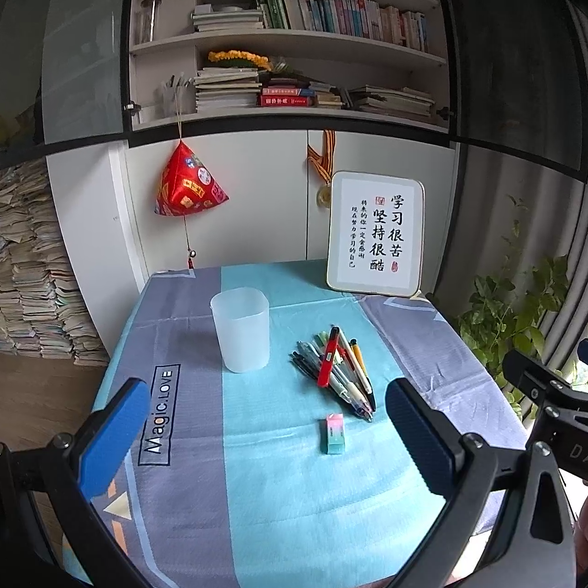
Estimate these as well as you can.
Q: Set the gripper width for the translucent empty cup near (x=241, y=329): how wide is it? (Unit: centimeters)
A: Around 6.9cm.
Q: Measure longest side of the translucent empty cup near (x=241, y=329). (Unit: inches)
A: Around 4.5in.
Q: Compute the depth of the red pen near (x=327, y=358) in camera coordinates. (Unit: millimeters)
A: Around 367mm.
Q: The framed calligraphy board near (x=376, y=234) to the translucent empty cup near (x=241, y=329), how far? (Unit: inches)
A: Around 13.4in.
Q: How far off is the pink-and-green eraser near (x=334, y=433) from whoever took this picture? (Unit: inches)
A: Around 11.2in.
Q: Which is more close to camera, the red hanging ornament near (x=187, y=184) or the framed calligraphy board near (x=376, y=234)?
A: The framed calligraphy board.
